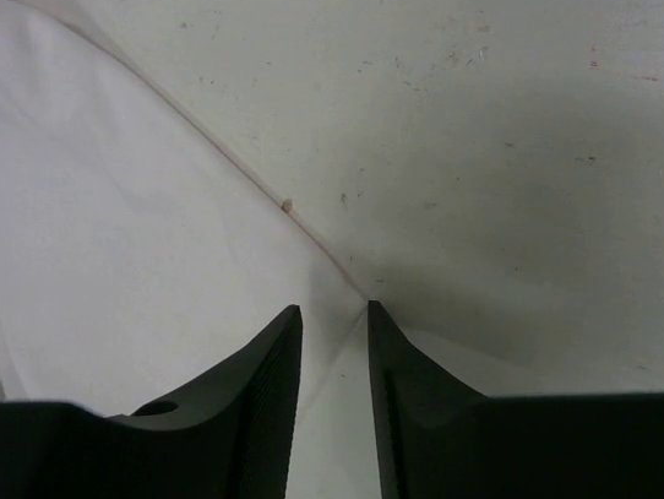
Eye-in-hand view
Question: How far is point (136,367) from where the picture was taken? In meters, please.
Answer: 0.255 meters

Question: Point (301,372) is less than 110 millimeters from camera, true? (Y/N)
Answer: N

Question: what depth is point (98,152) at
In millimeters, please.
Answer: 230 millimeters

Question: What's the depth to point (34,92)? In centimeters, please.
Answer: 25.6 centimeters

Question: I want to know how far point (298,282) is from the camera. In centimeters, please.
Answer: 16.8 centimeters

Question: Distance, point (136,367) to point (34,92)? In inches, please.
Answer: 6.0 inches

